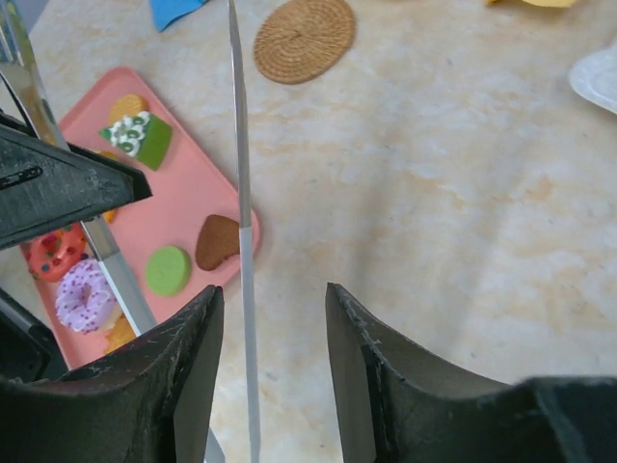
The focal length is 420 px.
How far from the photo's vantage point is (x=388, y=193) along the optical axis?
1.060 ft

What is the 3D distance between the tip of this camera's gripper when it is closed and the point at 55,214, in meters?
0.094

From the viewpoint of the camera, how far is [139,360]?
79 millimetres

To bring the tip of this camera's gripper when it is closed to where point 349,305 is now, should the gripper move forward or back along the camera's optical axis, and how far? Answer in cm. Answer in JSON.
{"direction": "back", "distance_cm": 2.8}

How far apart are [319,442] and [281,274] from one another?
124 millimetres

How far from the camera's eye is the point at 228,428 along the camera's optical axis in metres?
0.310

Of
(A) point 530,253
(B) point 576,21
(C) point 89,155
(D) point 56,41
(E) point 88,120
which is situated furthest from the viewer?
(D) point 56,41

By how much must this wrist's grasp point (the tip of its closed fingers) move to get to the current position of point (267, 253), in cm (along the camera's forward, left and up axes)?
(19.4, 2.2, 0.4)

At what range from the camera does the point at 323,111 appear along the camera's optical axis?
0.365 metres

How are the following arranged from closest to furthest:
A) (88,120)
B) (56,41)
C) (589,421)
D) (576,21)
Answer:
(589,421) < (576,21) < (88,120) < (56,41)

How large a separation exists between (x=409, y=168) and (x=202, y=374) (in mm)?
257

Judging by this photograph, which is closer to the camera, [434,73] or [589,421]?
[589,421]

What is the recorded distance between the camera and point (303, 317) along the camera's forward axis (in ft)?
1.039

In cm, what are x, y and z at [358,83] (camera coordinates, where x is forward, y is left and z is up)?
(36.1, -4.2, 12.7)

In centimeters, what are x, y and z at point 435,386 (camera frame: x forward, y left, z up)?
(6.5, -2.0, -2.4)

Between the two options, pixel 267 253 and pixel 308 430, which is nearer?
pixel 308 430

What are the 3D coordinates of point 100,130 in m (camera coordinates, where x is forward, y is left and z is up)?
(0.407, 0.209, 0.101)

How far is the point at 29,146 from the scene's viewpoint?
6.05 inches

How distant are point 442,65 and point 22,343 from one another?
46.3 centimetres

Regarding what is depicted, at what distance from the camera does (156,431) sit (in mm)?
67

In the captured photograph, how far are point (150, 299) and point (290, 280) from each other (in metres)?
0.133

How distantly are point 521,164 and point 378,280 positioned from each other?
0.418ft

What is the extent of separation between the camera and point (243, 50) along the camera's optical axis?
1.372 feet

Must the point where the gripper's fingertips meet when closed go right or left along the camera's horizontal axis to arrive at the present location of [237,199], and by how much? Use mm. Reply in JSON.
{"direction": "left", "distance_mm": 49}

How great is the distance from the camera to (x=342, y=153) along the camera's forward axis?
1.137 ft

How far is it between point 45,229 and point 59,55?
492mm

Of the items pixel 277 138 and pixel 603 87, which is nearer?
pixel 603 87
